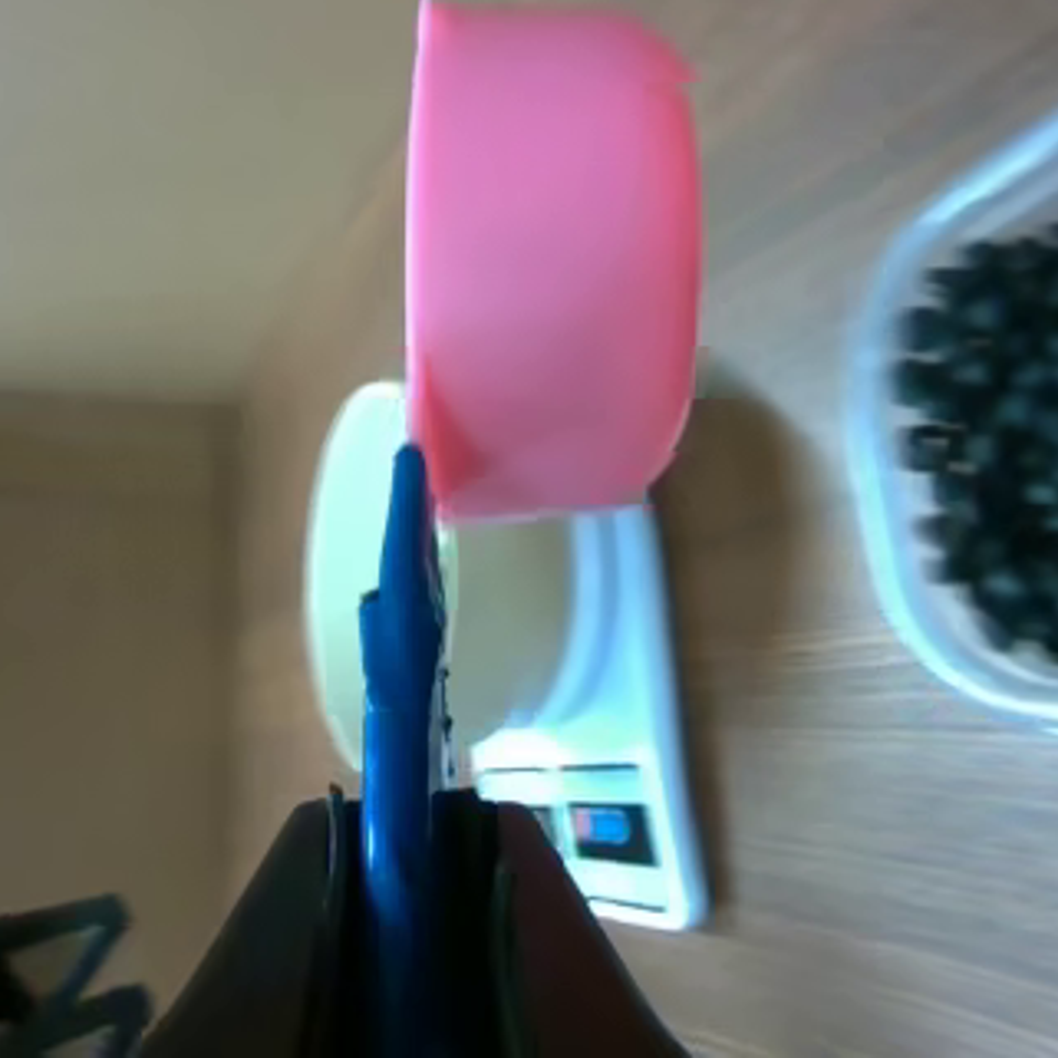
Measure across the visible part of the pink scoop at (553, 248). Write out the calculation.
Real size ≈ 6.2 cm
Opposite edges: (553, 11), (553, 512)
Size in pixels = 512 - 11 = 501 px
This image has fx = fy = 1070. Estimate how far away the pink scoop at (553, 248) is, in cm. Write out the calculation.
Depth = focal length * real size / size in pixels = 1070 * 6.2 / 501 = 13.2 cm
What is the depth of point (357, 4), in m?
0.600
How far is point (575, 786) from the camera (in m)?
0.454
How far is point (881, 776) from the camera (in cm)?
32.9
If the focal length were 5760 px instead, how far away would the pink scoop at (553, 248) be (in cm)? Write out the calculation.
Depth = focal length * real size / size in pixels = 5760 * 6.2 / 501 = 71.3 cm
